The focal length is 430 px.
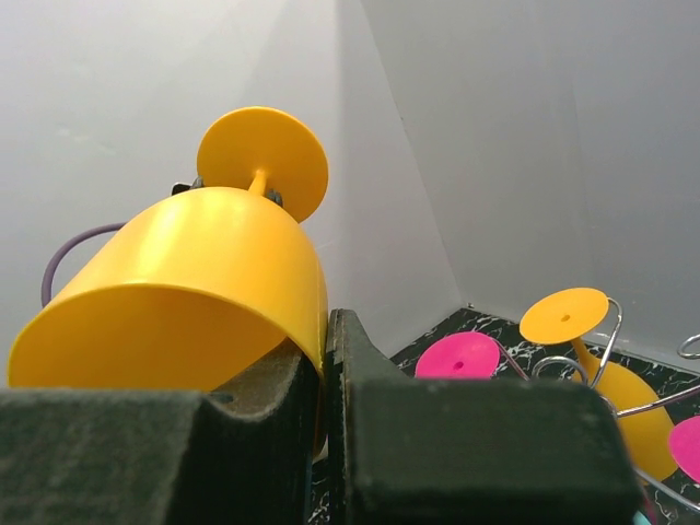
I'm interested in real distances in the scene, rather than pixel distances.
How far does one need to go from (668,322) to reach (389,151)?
64.7 cm

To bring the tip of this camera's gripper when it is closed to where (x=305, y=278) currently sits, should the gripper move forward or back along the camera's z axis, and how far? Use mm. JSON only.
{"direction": "back", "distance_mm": 32}

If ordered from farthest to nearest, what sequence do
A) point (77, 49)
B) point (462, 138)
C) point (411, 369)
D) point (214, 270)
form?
point (411, 369) → point (462, 138) → point (77, 49) → point (214, 270)

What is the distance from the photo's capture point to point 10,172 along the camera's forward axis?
70.4 cm

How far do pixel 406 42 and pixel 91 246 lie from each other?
2.431 ft

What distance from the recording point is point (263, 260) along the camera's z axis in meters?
0.10

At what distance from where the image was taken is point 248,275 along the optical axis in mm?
98

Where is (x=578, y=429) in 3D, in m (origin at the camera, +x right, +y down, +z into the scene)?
(0.017, 0.012, 0.032)

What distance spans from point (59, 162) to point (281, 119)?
701 millimetres

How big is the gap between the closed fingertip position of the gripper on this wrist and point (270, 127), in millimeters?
118

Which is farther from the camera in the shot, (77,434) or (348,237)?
(348,237)

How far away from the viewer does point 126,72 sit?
0.76 meters

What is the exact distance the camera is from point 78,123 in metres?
0.74

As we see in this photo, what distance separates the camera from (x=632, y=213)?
2.239ft

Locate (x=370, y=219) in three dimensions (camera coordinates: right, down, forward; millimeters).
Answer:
(46, -112, 1017)

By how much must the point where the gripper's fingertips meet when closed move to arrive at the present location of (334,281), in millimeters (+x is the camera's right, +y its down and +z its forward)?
(-30, 18, 844)

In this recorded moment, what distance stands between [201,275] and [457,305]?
1.13 meters

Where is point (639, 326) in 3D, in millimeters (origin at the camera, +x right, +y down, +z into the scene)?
(513, 106, 758)

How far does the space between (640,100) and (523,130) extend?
0.20 m

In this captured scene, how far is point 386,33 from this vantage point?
93.1cm

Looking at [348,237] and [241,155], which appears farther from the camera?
[348,237]

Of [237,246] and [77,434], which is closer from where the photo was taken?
[77,434]

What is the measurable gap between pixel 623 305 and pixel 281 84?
78.4 cm

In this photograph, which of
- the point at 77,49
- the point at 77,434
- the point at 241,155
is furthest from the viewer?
the point at 77,49

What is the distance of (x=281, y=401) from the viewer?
65 millimetres

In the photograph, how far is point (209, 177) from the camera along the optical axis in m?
0.23

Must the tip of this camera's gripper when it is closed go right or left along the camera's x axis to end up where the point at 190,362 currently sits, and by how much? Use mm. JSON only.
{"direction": "left", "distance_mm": 47}
